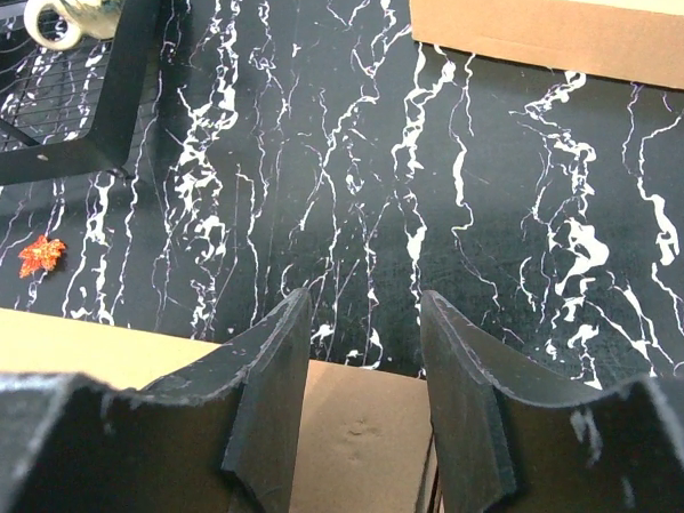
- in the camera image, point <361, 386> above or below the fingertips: below
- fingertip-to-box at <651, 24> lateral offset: right 19.8 centimetres
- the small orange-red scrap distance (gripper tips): 43.1 centimetres
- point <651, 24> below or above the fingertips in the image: above
